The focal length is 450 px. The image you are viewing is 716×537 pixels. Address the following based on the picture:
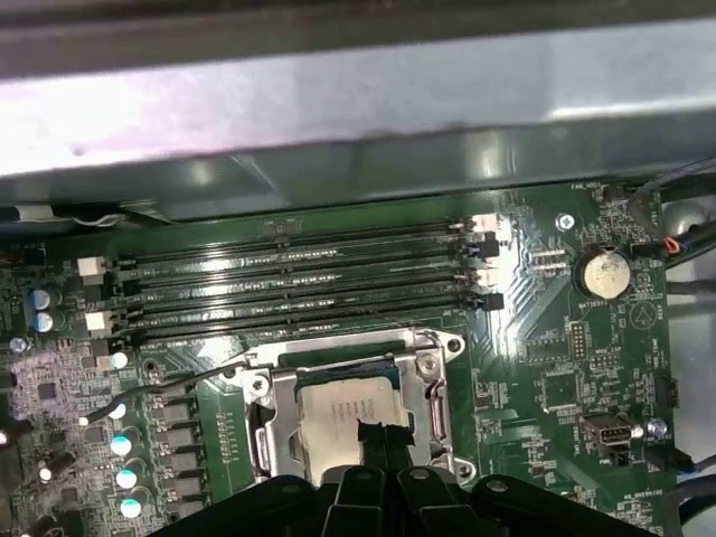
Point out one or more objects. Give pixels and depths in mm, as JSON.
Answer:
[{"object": "coin battery", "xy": [602, 272], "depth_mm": 185}, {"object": "metal-framed socket", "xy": [263, 386], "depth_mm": 183}, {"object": "cpu", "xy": [341, 410], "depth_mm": 181}]

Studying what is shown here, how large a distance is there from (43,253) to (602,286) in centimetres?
23.2

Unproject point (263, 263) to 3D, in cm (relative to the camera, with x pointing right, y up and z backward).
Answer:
(-3.8, 0.5, -18.2)

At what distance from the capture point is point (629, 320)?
194 mm

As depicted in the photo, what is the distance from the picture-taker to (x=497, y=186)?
0.178 meters

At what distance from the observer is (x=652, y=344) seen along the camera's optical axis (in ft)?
0.640

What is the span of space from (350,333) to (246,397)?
1.99 inches

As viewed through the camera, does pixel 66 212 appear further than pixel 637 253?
No

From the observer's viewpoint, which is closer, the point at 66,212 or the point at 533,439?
the point at 66,212

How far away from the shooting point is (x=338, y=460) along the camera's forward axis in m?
0.183

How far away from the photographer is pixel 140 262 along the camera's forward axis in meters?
0.178

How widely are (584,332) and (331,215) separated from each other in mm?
121

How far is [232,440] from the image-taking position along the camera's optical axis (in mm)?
188

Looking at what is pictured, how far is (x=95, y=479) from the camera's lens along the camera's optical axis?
0.186 metres

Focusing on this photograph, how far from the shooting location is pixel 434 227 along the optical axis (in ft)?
0.602

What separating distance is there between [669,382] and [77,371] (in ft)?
0.831

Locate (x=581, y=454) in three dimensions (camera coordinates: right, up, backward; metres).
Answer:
(0.101, -0.081, -0.197)
